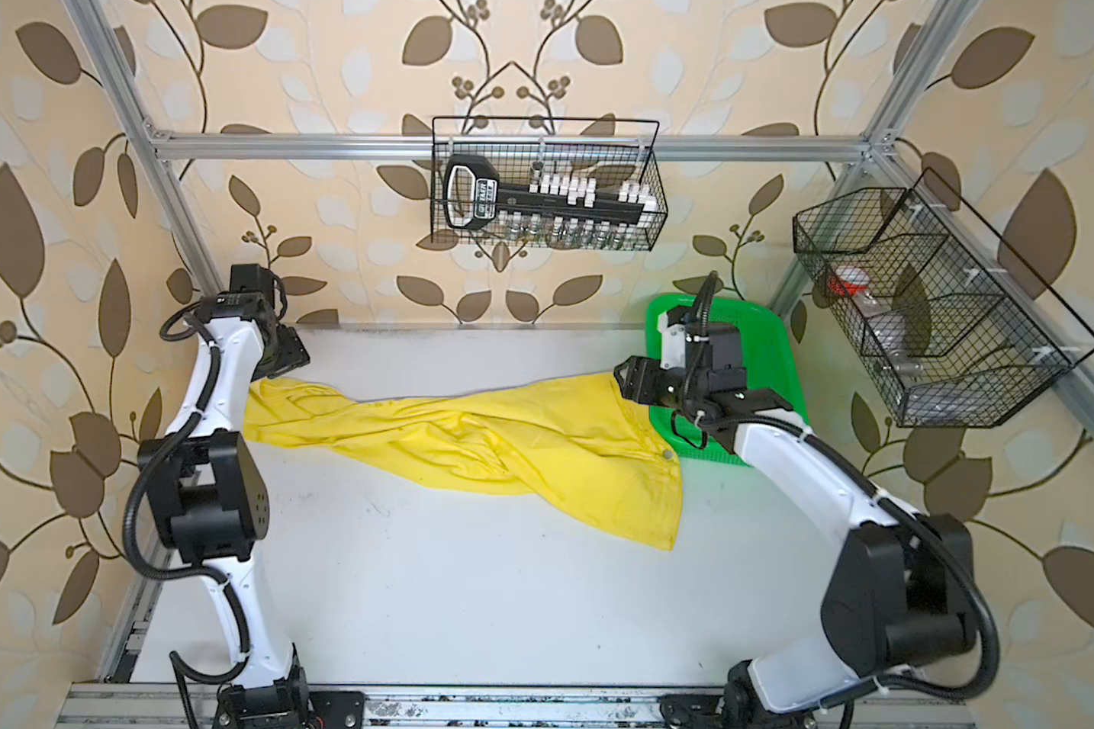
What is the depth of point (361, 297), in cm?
119.1
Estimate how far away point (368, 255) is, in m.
1.121
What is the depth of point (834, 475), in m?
0.521
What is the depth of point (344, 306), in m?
1.227
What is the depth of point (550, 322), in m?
1.240
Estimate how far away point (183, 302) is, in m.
1.095
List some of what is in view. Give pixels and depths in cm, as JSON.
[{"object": "black tool with white pegs", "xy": [475, 195], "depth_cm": 85.8}]
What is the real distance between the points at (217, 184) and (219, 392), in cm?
60.0
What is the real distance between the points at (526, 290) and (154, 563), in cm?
86.4
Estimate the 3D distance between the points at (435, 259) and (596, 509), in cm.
56.9
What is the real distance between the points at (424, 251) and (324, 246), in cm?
19.6
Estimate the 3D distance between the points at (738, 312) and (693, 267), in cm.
13.2
